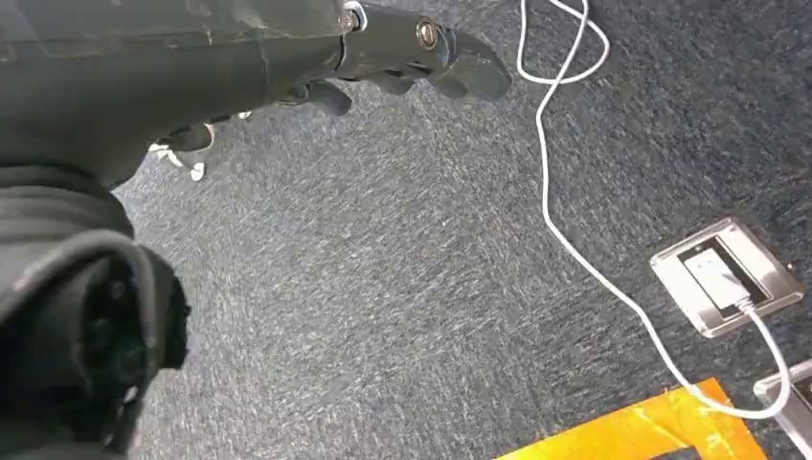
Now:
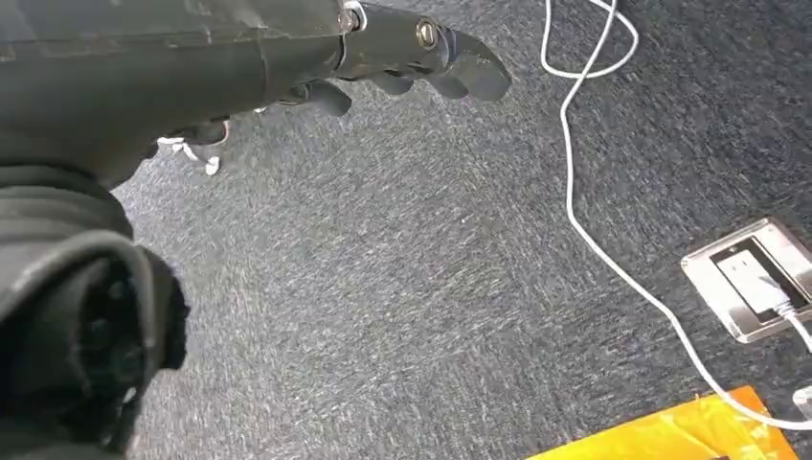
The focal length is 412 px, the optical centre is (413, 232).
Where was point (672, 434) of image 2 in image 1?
[643, 427]
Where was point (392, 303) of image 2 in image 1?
[375, 305]
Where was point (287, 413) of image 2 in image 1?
[274, 416]
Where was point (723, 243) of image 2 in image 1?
[689, 242]
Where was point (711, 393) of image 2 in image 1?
[679, 386]
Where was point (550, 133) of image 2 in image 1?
[526, 137]
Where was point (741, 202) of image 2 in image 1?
[705, 203]
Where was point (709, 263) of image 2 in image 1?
[676, 261]
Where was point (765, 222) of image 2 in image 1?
[728, 222]
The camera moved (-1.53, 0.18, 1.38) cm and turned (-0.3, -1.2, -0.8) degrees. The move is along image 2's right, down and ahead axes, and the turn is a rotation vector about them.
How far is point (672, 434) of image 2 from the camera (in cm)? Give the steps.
Match in image 1: (643, 427)
Lens distortion: small
With the camera's turn undone = (643, 427) rotated by (0.3, 1.2, 0.8) degrees = (651, 430)
Parallax in x = 651 - 672 = -21 px
Pixels from centre = 651 - 413 = 238 px
Depth = (focal length · move right - pixels from centre · move ahead) / parallax = (412 · (-1.53) - 238 · 1.38) / (-21) = (-630.36 - 328.44) / (-21) = -958.8 / (-21) = 45.7 cm
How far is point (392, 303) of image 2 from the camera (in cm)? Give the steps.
Match in image 1: (375, 305)
Lens distortion: small
With the camera's turn undone = (375, 305) rotated by (0.3, 1.2, 0.8) degrees = (383, 302)
Parallax in x = 383 - 392 = -9 px, too small to triangulate
Estimated depth ≈ 69.6 cm
